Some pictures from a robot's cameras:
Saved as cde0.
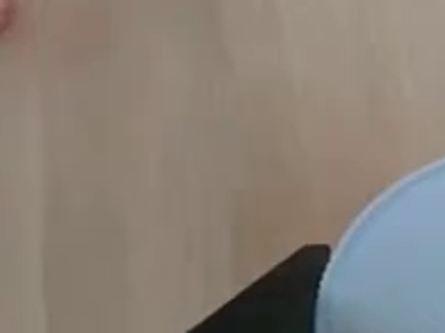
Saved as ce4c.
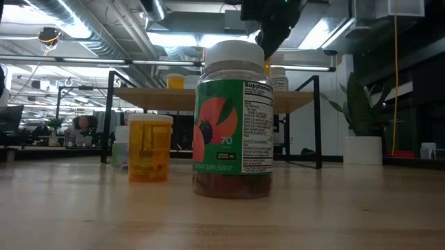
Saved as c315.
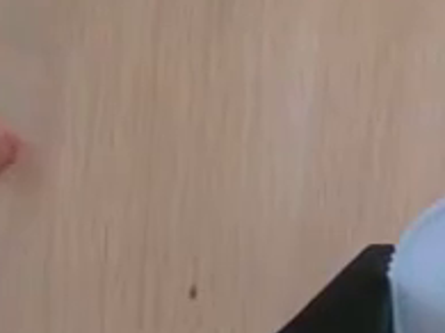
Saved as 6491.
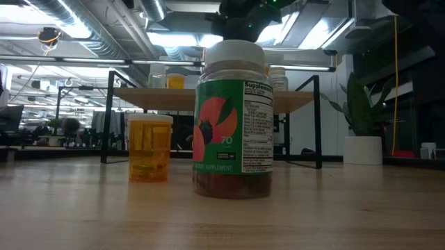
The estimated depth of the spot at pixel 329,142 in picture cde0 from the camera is sixteen centimetres.
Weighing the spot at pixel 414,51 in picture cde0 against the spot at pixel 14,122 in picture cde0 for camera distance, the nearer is the spot at pixel 414,51 in picture cde0.
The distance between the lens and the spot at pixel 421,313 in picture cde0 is eight centimetres.
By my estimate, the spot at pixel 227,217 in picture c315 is thirty-three centimetres from the camera.
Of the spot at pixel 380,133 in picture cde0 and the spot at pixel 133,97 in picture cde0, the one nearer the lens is the spot at pixel 380,133 in picture cde0.
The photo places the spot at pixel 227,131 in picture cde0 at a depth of thirty-one centimetres.
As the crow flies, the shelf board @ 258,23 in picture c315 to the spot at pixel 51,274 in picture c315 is fourteen centimetres.
